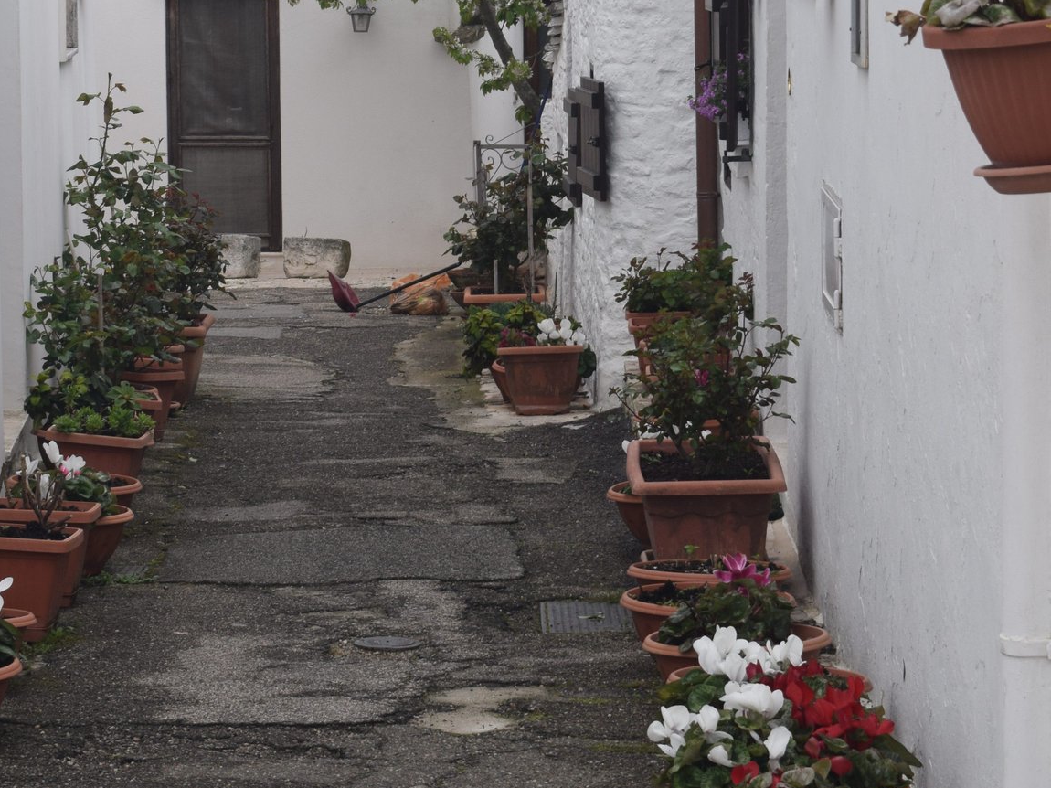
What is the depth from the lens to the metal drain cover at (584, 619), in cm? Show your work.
Edge pixels: (539, 618), (626, 616)
Physical span across the view ≈ 34.8 cm
Apparent span = √((626 − 539)² + (618 − 616)²) = 87 px
Focal length ≈ 2210 px
Depth = focal length × physical span / apparent span = 2210 × 34.8 / 87 = 884.0 cm
